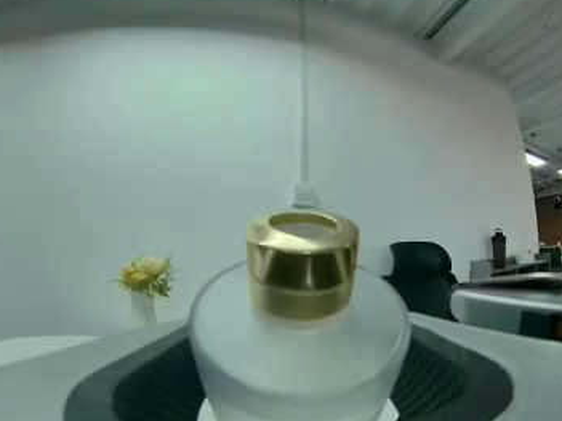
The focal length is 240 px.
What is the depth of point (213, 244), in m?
0.798
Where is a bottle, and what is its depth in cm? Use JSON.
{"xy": [300, 397], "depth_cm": 5.3}
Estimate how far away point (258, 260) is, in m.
0.061
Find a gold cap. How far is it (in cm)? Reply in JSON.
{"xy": [303, 263], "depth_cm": 5.6}
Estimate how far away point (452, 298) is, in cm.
16.5
